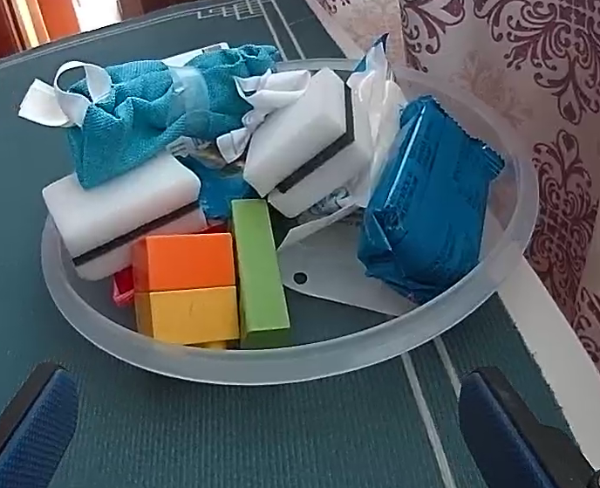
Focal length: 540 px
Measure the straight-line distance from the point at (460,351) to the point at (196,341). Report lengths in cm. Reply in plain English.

Around 9.7cm, point to point.

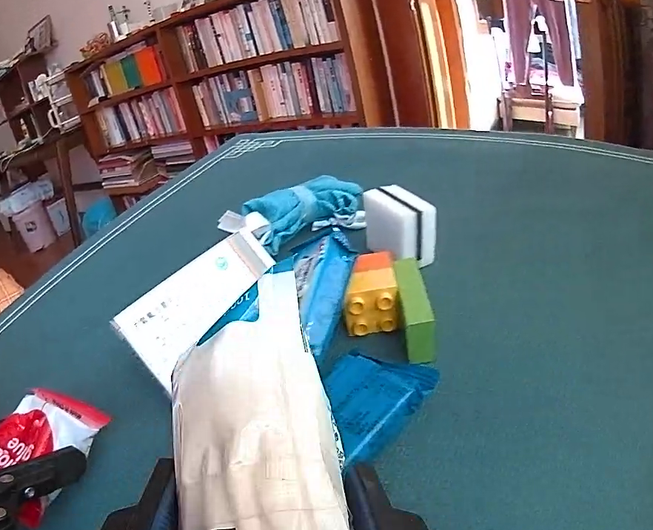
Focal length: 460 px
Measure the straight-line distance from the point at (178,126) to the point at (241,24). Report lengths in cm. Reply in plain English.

Around 59.2cm, point to point.

